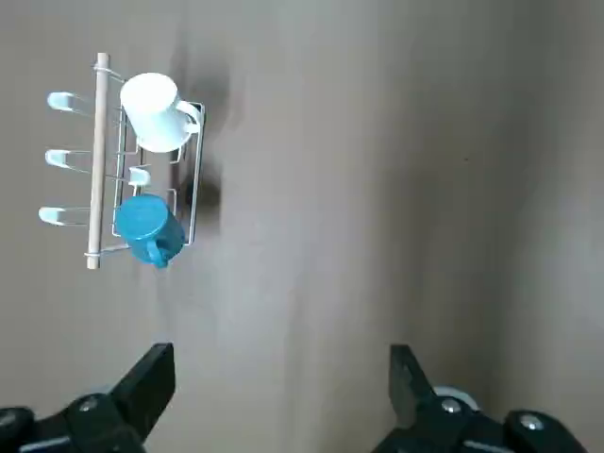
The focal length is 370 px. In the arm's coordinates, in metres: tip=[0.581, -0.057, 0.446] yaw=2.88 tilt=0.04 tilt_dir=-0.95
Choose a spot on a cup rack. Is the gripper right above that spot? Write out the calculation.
Cup rack: pixel (59, 101)
Where the gripper would land: (311, 235)
Error right in the picture ≈ -0.291 m
Error up in the picture ≈ 0.175 m
Picture right, in the arm's axes = (cos(yaw), sin(yaw)) = (cos(2.88), sin(2.88)) = (-0.966, 0.259)
Picture up, in the arm's axes = (-sin(yaw), cos(yaw)) = (-0.259, -0.966)
Move = error right × picture right + error up × picture up = -0.291 × (-0.966, 0.259) + 0.175 × (-0.259, -0.966) = (0.236, -0.244) m
New position = tip + move = (0.581, -0.057) + (0.236, -0.244) = (0.817, -0.301) m
Distance to move = √(0.236² + (-0.244)²) = 0.339 m
Lined up (within 0.02 m)? 0.339 ≥ 0.02, so no
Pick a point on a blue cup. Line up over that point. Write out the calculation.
Blue cup: pixel (145, 222)
Where the gripper would land: (311, 235)
Error right in the picture ≈ -0.198 m
Error up in the picture ≈ 0.032 m
Picture right, in the arm's axes = (cos(yaw), sin(yaw)) = (cos(2.88), sin(2.88)) = (-0.966, 0.259)
Picture up, in the arm's axes = (-sin(yaw), cos(yaw)) = (-0.259, -0.966)
Move = error right × picture right + error up × picture up = -0.198 × (-0.966, 0.259) + 0.032 × (-0.259, -0.966) = (0.183, -0.082) m
New position = tip + move = (0.581, -0.057) + (0.183, -0.082) = (0.764, -0.139) m
Distance to move = √(0.183² + (-0.082)²) = 0.201 m
Lined up to begin with (within 0.02 m)? 0.201 ≥ 0.02, so no
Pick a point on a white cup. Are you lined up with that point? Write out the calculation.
White cup: pixel (164, 122)
Where the gripper would land: (311, 235)
Error right in the picture ≈ -0.172 m
Error up in the picture ≈ 0.153 m
Picture right, in the arm's axes = (cos(yaw), sin(yaw)) = (cos(2.88), sin(2.88)) = (-0.966, 0.259)
Picture up, in the arm's axes = (-sin(yaw), cos(yaw)) = (-0.259, -0.966)
Move = error right × picture right + error up × picture up = -0.172 × (-0.966, 0.259) + 0.153 × (-0.259, -0.966) = (0.127, -0.192) m
New position = tip + move = (0.581, -0.057) + (0.127, -0.192) = (0.708, -0.249) m
Distance to move = √(0.127² + (-0.192)²) = 0.230 m
Lined up (within 0.02 m)? 0.230 ≥ 0.02, so no
